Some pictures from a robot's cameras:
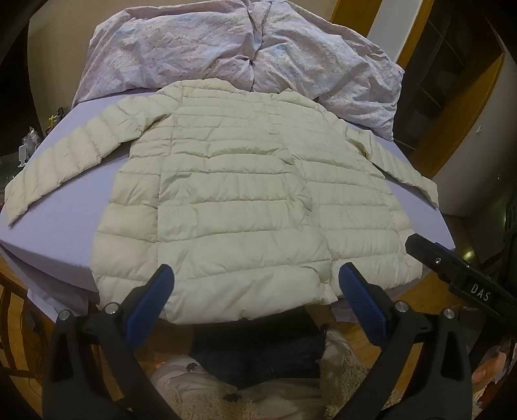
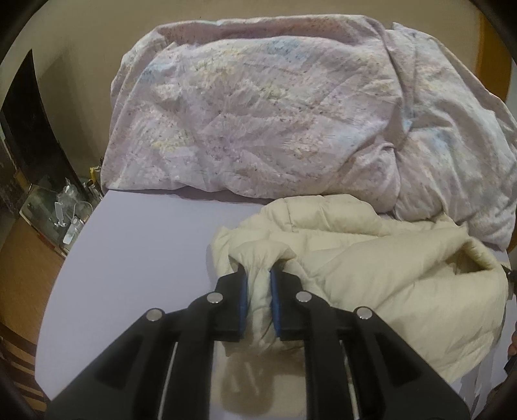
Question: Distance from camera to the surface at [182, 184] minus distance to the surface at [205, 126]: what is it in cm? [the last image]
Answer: 5.6 cm

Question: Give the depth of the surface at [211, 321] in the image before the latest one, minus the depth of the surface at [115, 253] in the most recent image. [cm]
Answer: -7.5 cm

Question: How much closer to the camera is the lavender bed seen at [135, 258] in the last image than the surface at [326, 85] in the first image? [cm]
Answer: 26.3 cm

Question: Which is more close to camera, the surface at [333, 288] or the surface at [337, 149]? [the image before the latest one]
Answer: the surface at [333, 288]

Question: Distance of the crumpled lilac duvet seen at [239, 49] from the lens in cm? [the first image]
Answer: 44.0 cm

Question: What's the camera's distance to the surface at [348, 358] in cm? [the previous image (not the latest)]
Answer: 24.9 cm

